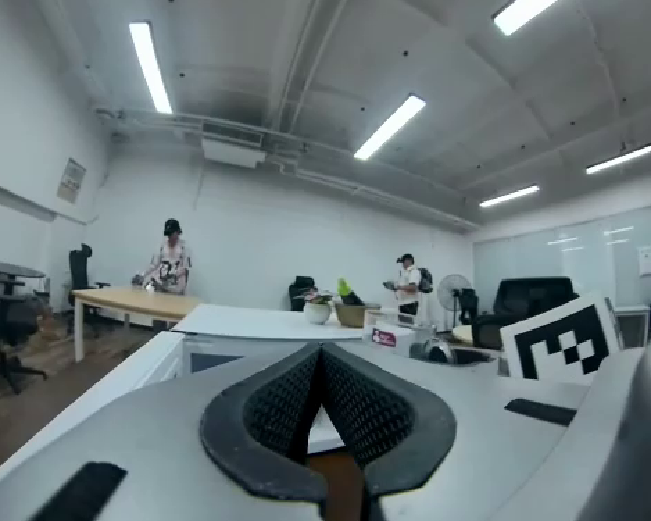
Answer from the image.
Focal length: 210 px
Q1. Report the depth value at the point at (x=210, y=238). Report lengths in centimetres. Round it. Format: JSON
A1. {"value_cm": 324}

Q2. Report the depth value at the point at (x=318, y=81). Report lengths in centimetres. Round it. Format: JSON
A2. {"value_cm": 228}

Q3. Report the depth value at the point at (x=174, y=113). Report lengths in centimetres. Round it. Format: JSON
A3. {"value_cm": 190}

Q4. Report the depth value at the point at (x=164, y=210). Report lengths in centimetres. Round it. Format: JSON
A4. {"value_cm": 295}

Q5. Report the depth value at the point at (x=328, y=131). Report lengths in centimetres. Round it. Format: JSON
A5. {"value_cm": 335}

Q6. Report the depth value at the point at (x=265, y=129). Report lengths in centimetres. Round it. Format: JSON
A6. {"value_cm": 251}

